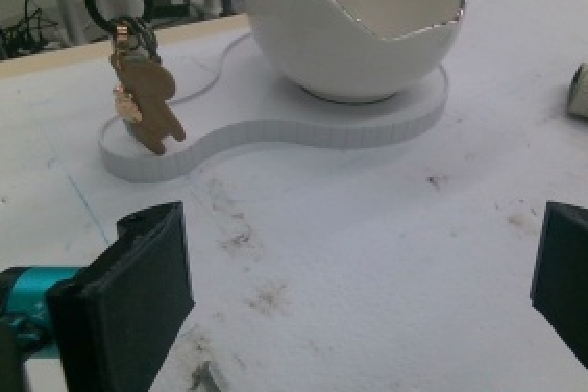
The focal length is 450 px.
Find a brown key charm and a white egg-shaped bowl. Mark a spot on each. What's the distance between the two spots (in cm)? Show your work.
Brown key charm: at (147, 88), depth ≈ 21.6 cm
White egg-shaped bowl: at (355, 30), depth ≈ 23.6 cm
Difference across the image ≈ 10.8 cm
Depth difference = 23.6 - 21.6 = 2.0 cm
Distance = sqrt(difference across the image^2 + depth difference^2) = sqrt(10.8^2 + 2.0^2) = 11.0 cm
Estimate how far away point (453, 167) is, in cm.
27.9
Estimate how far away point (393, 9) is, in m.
0.320
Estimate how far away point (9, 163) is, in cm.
25.2
